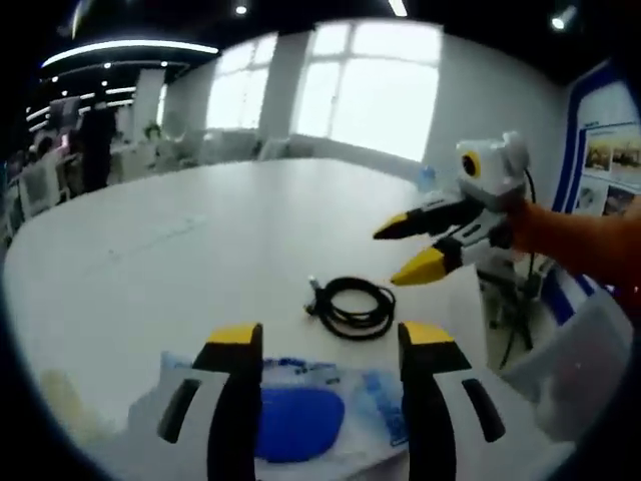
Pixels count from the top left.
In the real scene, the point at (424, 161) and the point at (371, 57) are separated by 1.42 m, point to point.
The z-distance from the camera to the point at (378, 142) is 2.17 m.
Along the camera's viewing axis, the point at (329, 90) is 2.21 m out.
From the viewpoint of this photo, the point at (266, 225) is 0.45 m away.
